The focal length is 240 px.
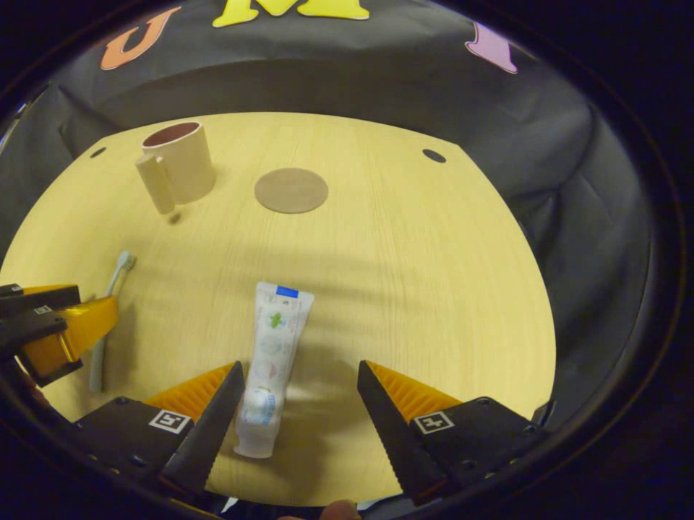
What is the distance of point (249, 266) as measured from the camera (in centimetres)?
20.4

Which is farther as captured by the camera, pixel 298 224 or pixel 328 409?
pixel 298 224

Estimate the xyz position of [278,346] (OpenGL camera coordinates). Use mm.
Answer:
(-47, -71, -152)

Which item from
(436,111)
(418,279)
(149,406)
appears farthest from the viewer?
(436,111)

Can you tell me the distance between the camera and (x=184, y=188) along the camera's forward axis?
0.211 meters

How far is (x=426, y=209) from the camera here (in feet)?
1.027

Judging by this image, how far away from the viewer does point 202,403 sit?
7.5cm

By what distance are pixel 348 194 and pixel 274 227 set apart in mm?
113

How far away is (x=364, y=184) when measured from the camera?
312 millimetres

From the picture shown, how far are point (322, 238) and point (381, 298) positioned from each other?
0.092 metres

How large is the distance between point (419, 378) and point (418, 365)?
0.049 ft

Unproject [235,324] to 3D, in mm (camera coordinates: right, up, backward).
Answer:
(-91, -62, -170)

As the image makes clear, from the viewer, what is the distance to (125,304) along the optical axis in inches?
5.71

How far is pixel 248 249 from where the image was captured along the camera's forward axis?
0.214 metres

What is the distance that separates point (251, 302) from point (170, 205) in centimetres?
14.9

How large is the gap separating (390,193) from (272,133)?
0.847ft

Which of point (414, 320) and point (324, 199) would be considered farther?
point (324, 199)

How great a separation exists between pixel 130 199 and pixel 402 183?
0.412 m

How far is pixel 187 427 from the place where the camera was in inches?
1.93

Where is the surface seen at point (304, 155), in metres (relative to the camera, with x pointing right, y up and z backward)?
(-0.060, 0.188, -0.329)

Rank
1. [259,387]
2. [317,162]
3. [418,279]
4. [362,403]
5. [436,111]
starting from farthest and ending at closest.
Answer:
[436,111] > [317,162] > [418,279] > [362,403] > [259,387]

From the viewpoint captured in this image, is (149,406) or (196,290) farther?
(196,290)

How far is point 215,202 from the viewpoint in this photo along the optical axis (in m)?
0.239
